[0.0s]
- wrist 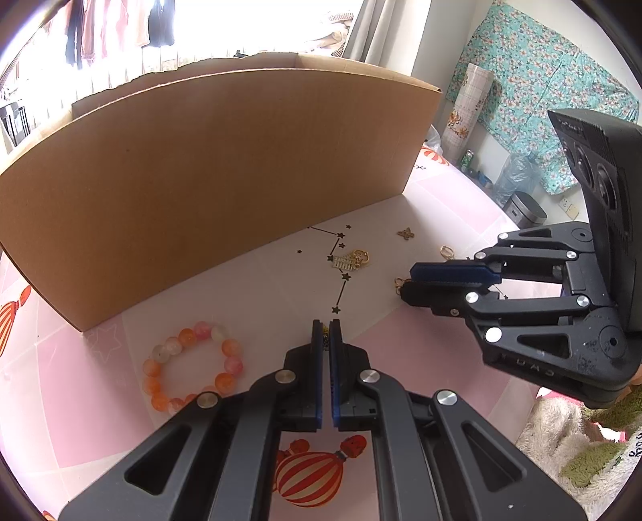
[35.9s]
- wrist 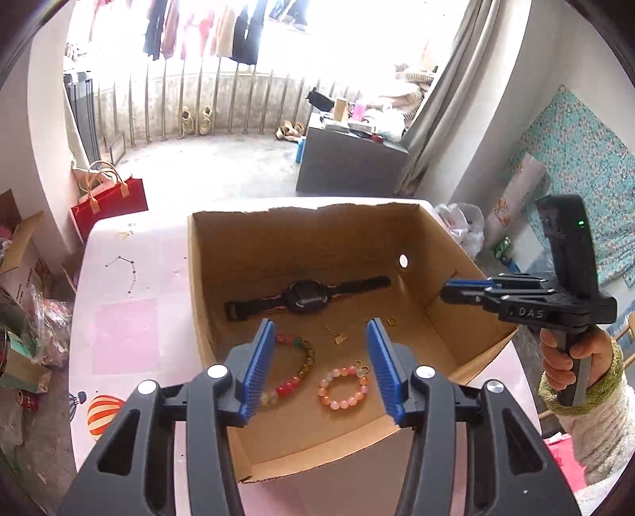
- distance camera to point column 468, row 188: 134.9 cm
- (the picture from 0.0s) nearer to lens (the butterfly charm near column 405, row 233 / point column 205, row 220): point column 205, row 220
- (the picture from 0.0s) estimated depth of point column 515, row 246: 12.6 cm
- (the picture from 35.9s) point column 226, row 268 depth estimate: 26.6 cm
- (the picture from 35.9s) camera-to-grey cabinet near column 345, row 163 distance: 121.3 cm
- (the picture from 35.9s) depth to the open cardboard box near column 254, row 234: 24.8 cm
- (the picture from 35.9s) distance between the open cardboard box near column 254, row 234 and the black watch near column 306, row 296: 9.7 cm
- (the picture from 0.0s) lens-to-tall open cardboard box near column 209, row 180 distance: 10.4 cm
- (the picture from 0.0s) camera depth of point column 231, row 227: 13.7 cm
